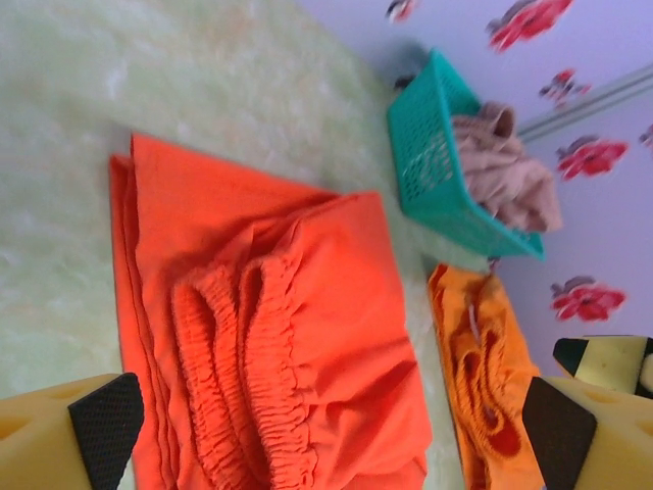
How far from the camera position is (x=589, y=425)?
2.82 inches

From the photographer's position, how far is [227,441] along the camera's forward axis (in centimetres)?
24.9

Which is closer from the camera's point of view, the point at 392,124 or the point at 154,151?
the point at 154,151

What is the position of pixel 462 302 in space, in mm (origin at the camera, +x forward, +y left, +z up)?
(587, -200, -85)

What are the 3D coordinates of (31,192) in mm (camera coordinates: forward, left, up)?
(224, 167, 29)

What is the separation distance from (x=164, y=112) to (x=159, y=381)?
0.653 feet

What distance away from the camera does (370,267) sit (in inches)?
14.76

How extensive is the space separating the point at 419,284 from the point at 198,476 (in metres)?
0.382

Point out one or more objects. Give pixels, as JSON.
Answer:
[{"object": "teal mesh basket", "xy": [434, 163]}]

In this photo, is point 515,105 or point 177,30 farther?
point 515,105

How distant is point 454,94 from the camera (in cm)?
64.2

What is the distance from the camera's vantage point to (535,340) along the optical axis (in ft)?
2.523

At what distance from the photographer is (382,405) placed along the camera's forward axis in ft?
1.091

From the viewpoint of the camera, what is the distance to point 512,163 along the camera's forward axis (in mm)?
604

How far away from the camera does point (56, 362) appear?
0.209 m

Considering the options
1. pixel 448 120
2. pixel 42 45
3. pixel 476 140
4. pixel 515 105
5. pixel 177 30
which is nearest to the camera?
pixel 42 45

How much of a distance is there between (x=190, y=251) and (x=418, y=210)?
0.357 m

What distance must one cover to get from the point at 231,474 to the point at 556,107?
0.860 metres
